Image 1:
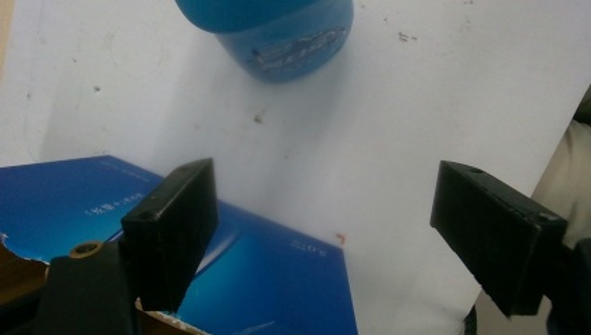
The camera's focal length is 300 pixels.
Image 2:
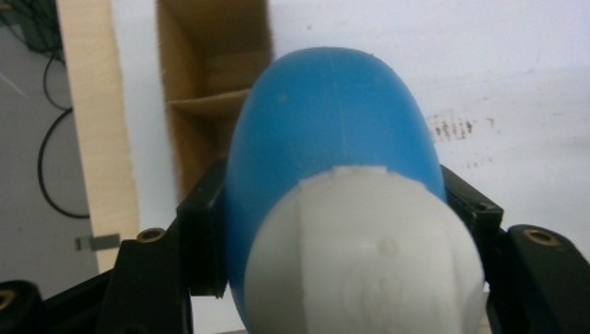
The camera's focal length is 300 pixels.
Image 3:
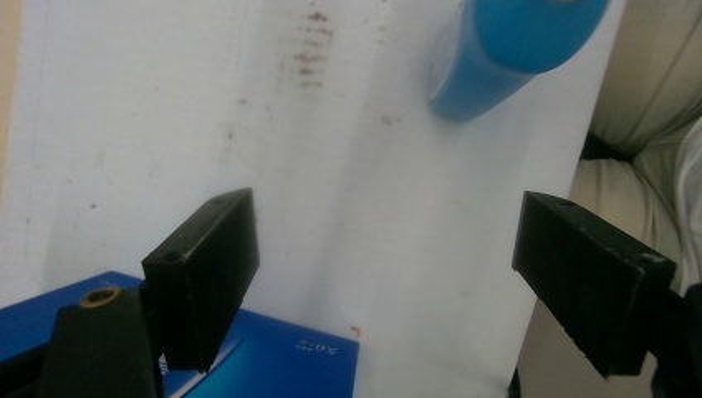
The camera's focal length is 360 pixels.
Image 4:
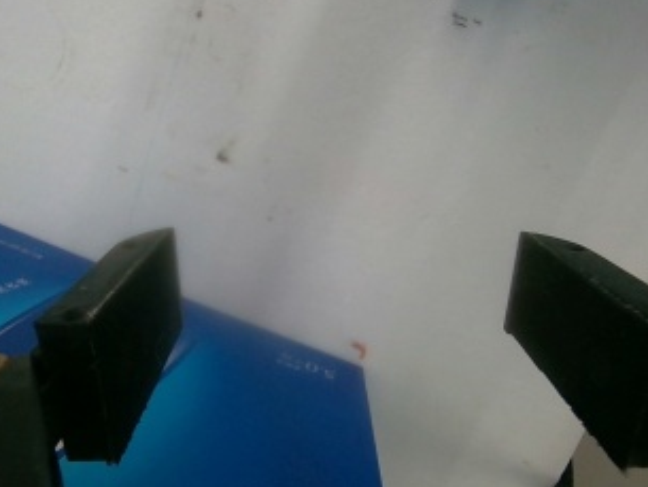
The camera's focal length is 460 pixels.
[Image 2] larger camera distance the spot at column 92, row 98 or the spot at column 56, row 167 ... The spot at column 56, row 167
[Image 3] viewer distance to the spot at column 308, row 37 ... 0.302 m
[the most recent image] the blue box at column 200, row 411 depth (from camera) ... 0.168 m
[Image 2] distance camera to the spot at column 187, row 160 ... 0.288 m
